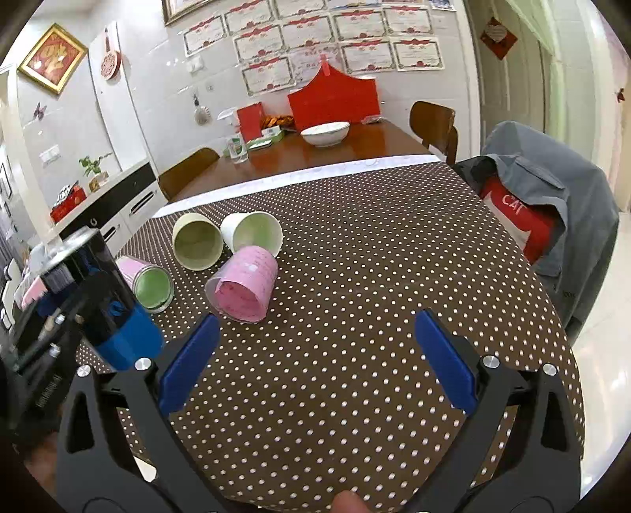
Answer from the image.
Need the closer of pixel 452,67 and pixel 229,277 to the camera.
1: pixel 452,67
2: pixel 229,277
2
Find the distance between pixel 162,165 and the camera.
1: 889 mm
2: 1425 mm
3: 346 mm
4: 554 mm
2
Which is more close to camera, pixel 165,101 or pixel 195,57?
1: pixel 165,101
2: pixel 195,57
2
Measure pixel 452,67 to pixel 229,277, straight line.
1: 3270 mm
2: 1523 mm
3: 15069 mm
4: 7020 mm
2
